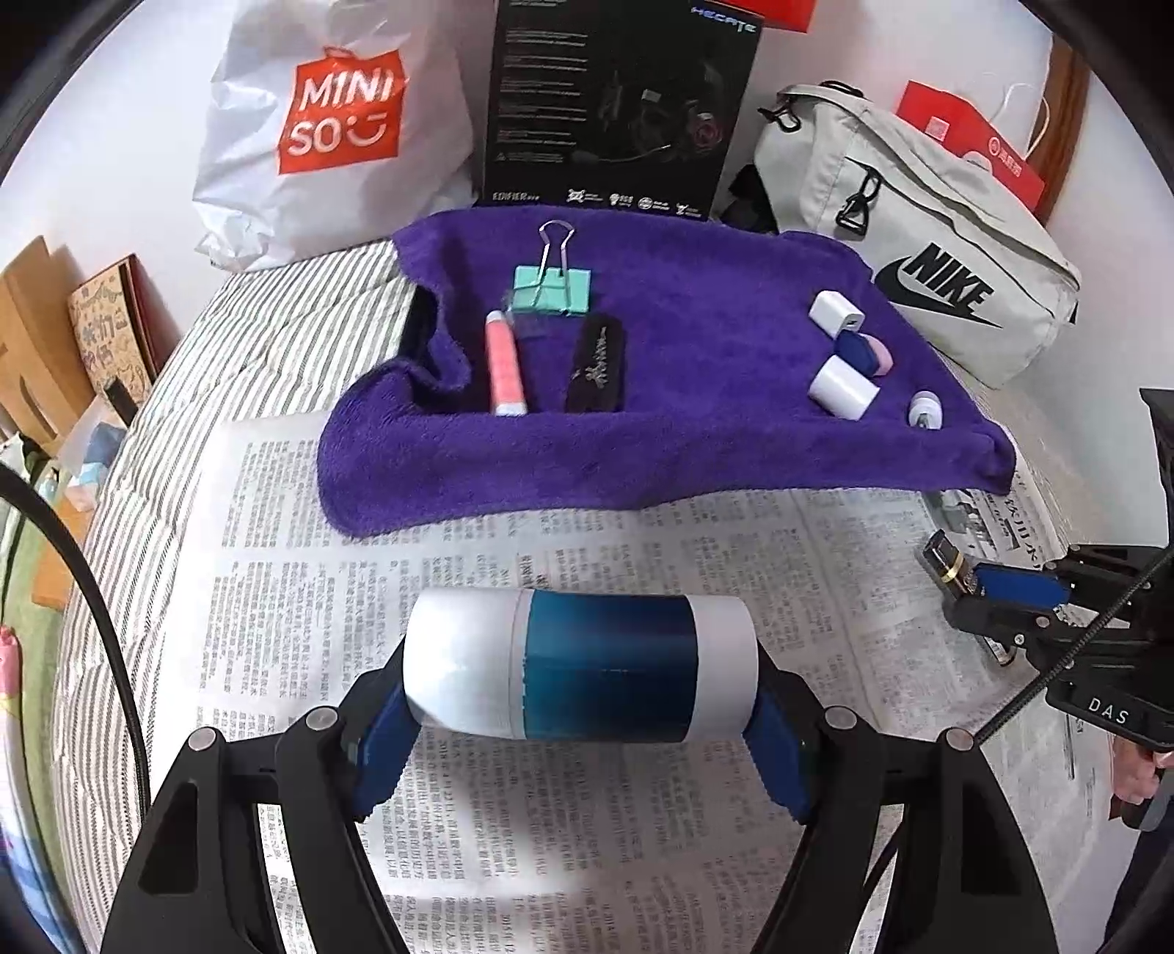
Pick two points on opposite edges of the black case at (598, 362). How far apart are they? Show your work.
Real size ~ 2.4 cm
Opposite edges: (573, 361), (625, 365)
Apparent size = sqrt((625 - 573)**2 + (365 - 361)**2) = 52 px
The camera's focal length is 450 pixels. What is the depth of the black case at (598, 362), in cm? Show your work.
Depth = focal length * real size / apparent size = 450 * 2.4 / 52 = 20.8 cm
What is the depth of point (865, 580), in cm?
17.0
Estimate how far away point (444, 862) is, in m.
0.097
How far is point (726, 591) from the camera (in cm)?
16.1
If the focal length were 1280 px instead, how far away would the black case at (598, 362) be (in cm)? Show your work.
Depth = focal length * real size / apparent size = 1280 * 2.4 / 52 = 59.1 cm
